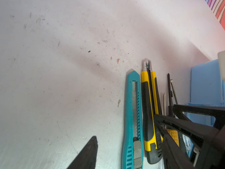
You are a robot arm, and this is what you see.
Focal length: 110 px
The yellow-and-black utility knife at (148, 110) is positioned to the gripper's right.
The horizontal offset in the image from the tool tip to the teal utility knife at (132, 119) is 0.7 centimetres right.
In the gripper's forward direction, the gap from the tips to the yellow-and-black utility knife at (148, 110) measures 8.3 centimetres.
